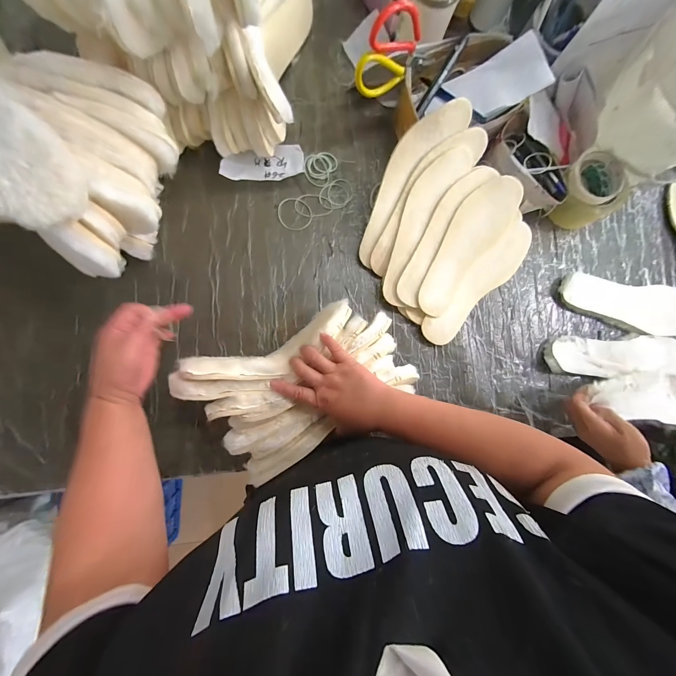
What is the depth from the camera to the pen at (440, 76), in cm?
46.9
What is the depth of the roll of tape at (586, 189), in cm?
52.1
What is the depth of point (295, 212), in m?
0.52
